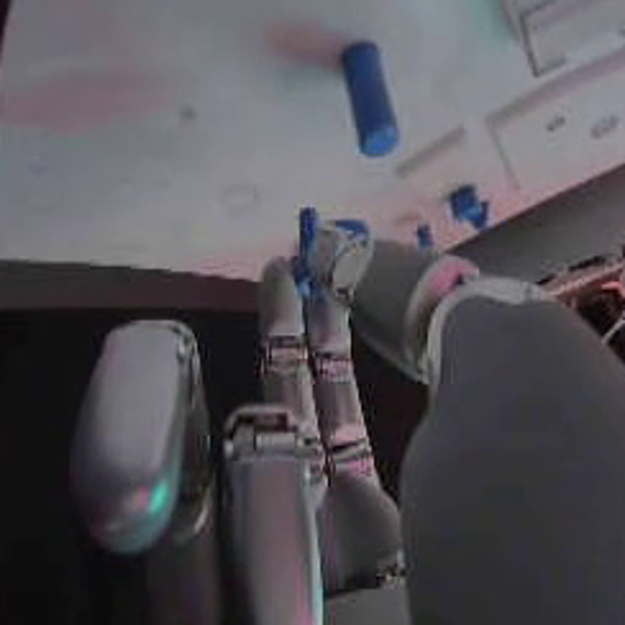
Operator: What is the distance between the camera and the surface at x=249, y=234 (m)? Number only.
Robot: 0.259
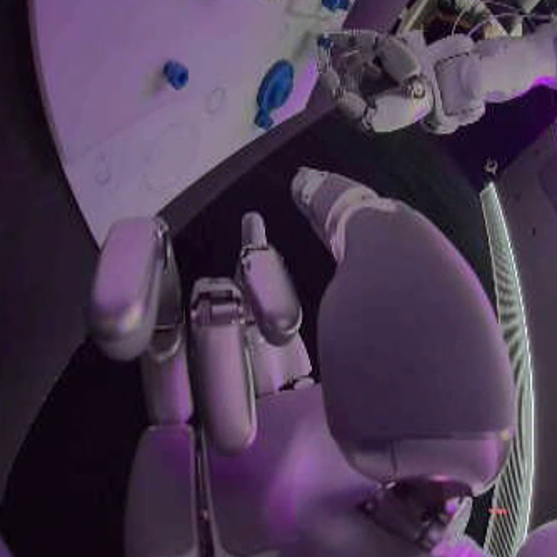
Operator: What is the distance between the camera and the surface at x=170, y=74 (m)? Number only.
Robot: 0.112
